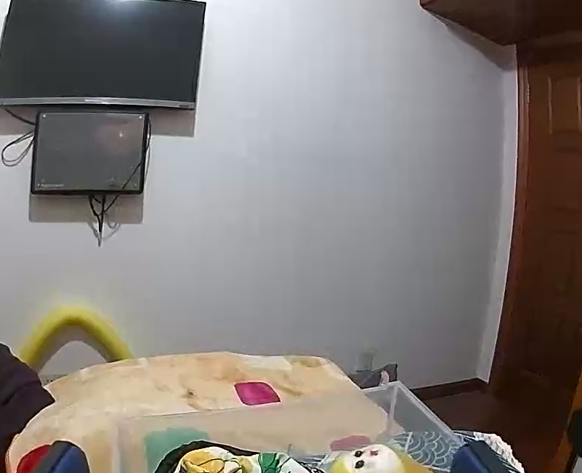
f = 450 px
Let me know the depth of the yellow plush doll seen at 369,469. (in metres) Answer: That's 0.237 m.
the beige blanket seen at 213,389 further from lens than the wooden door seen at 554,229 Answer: no
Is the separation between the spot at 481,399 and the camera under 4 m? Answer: yes
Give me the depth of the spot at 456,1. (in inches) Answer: About 72.4 in from the camera.
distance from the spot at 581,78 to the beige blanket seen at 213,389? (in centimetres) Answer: 218.9 cm
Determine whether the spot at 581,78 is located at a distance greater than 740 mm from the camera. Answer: yes
